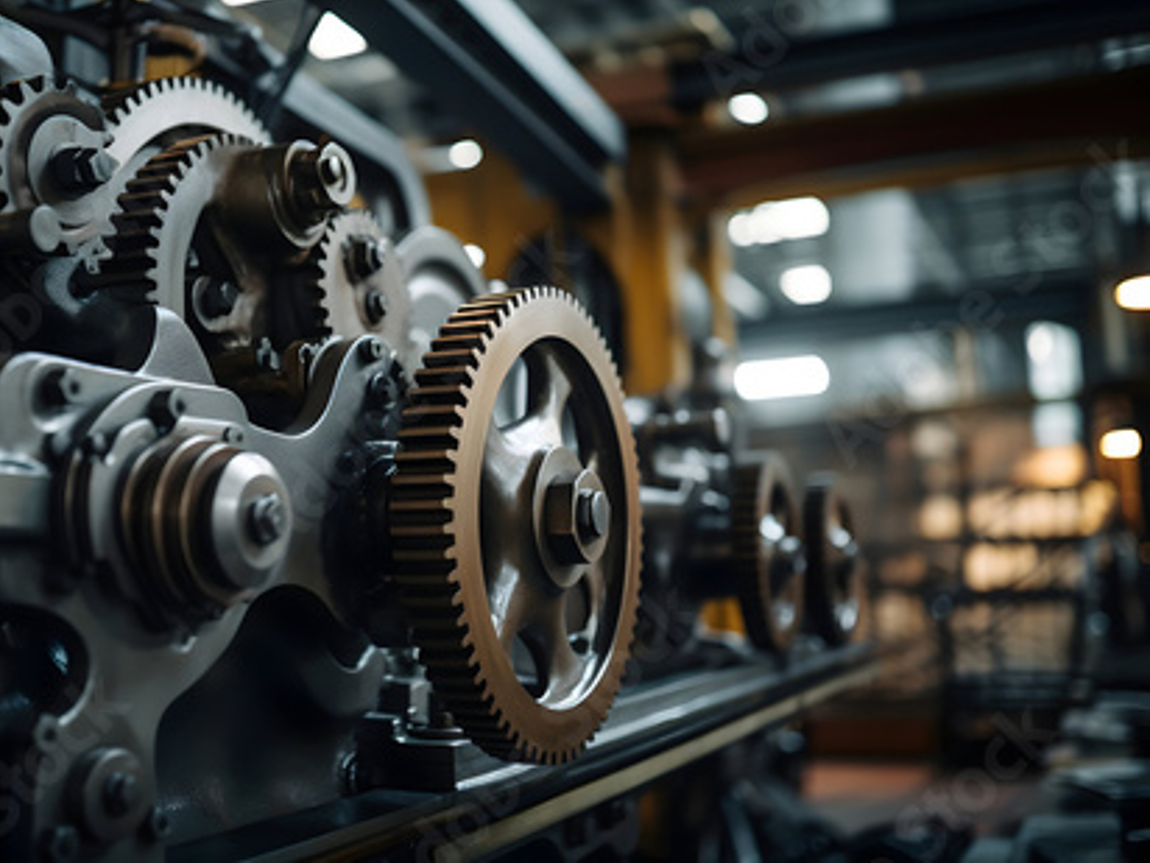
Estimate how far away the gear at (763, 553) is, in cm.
204.1
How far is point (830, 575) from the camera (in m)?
2.361
